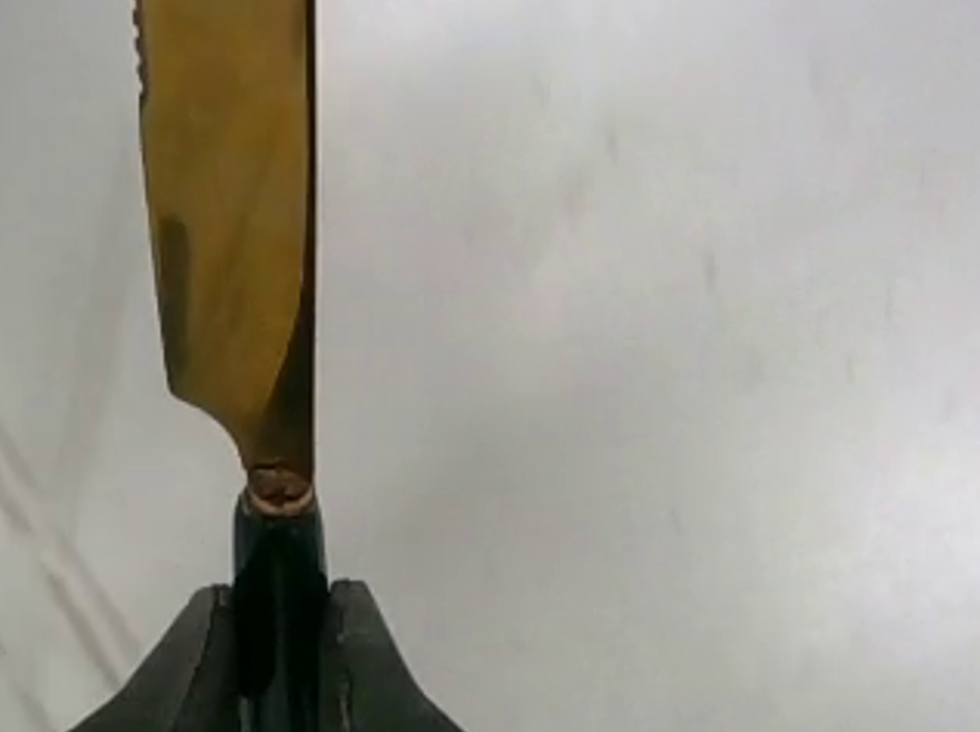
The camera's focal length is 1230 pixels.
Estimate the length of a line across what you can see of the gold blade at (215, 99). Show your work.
Actual span ≈ 1.5 cm
Edge pixels: (143, 101), (309, 97)
Span in pixels = √((309 − 143)² + (101 − 97)²) = 166 px
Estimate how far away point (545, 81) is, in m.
0.253
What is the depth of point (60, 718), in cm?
29.6
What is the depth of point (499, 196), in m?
0.259
